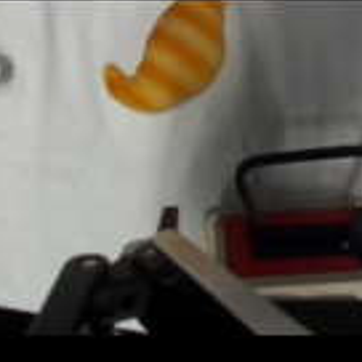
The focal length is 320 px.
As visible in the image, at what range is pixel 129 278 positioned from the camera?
0.11m

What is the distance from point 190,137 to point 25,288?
225 millimetres

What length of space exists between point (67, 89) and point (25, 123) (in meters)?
0.05

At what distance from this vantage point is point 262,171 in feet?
0.88

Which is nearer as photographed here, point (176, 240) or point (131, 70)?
point (176, 240)

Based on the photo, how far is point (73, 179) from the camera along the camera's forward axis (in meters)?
0.29

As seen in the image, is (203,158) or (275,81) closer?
(275,81)

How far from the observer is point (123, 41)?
24.4cm

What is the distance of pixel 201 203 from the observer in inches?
11.11

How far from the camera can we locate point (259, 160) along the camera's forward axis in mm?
259

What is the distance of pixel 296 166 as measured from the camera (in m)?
0.26

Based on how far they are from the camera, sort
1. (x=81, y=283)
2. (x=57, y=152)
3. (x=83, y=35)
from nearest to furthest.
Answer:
(x=81, y=283), (x=83, y=35), (x=57, y=152)

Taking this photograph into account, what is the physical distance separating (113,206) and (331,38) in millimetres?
222

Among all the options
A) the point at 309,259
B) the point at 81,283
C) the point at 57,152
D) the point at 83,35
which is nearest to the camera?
the point at 81,283

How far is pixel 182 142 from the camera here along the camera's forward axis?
10.46 inches

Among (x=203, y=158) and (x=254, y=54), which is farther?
(x=203, y=158)

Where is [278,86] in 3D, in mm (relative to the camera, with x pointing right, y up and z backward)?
(75, 73, -243)

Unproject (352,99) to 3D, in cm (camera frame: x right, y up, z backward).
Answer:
(13.4, 6.3, -24.1)

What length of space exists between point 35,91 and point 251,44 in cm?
17.4

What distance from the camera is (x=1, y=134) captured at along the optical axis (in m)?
0.28

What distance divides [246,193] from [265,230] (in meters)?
0.03

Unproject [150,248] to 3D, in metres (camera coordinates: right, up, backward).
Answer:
(-0.010, -0.023, -0.113)

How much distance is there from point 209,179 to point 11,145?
169mm
